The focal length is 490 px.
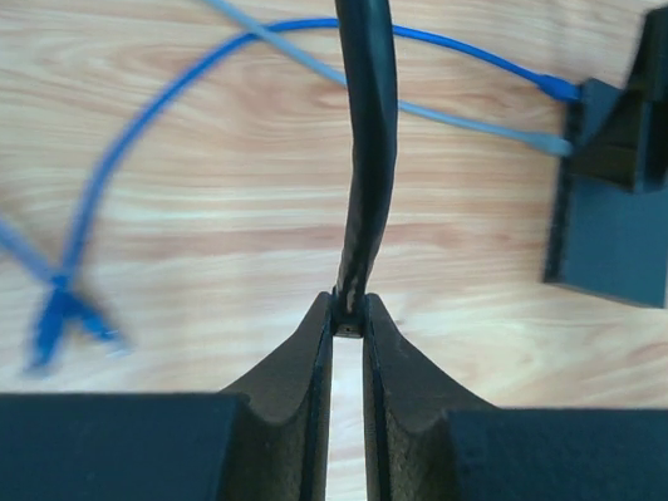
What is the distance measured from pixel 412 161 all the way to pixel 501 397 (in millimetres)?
179

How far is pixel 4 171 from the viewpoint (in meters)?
0.268

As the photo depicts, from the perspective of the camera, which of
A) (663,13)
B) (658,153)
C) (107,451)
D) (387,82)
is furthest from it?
(658,153)

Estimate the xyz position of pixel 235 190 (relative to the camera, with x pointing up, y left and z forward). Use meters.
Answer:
(0.037, 0.060, 0.302)

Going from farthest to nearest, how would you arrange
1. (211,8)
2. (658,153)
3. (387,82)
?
(211,8)
(658,153)
(387,82)

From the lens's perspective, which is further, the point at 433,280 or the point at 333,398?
the point at 433,280

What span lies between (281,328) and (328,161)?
11.1 cm

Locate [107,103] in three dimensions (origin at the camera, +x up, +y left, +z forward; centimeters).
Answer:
(8.5, 13.1, 28.4)

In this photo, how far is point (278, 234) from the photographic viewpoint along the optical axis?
12.10 inches

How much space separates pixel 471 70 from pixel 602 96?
102 mm

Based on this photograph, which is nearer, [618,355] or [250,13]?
[250,13]

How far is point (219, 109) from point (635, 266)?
1.042 feet

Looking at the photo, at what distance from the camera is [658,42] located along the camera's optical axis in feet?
0.813

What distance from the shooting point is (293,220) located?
0.311 m

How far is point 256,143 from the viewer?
30.7 cm

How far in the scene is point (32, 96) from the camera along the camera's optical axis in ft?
0.899

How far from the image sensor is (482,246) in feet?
1.145

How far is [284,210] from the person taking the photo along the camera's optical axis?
1.016 ft

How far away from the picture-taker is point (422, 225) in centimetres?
33.7

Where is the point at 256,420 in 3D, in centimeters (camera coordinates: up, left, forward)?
(-1.4, 0.6, 4.0)

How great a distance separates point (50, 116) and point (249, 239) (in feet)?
0.423

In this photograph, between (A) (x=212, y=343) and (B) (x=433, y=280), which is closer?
(A) (x=212, y=343)

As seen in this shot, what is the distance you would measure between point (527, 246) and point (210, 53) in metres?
0.258
